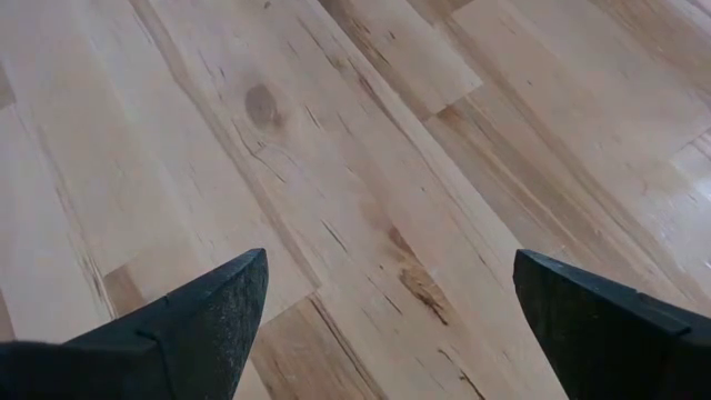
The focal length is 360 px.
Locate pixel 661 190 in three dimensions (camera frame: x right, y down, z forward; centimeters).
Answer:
(14.9, -0.5, 17.5)

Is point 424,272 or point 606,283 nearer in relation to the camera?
point 606,283

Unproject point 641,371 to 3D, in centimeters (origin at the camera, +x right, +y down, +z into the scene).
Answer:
(5.2, 3.1, 6.5)

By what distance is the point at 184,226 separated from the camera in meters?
0.182

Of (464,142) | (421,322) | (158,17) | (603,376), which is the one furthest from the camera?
(158,17)

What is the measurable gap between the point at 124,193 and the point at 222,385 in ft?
0.493

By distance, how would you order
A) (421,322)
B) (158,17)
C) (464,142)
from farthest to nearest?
1. (158,17)
2. (464,142)
3. (421,322)

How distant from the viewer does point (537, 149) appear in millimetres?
185

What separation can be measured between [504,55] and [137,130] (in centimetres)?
21.1

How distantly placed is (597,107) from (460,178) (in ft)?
0.280

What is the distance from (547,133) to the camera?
0.616 ft

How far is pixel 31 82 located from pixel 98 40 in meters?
0.045

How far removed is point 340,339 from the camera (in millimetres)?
162

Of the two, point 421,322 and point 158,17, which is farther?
point 158,17

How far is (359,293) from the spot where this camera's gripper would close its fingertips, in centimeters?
6.4

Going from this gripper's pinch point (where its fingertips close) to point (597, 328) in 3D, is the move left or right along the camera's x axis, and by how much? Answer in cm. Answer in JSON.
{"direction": "right", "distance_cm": 4.0}

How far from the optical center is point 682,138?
7.20 inches

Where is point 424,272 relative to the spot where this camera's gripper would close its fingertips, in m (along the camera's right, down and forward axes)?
(0.021, 0.015, 0.060)

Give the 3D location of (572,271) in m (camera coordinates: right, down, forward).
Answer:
(0.053, 0.017, 0.088)

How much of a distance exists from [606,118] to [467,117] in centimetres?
7.2

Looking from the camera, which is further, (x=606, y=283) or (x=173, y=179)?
(x=173, y=179)

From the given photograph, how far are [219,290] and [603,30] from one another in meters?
0.244

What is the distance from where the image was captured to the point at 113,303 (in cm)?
17.2

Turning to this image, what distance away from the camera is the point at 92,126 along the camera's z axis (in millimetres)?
203

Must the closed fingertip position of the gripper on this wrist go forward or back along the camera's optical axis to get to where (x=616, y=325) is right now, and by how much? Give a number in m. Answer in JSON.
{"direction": "back", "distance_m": 0.039}

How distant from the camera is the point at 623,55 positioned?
200 millimetres

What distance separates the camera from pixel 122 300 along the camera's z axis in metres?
0.172
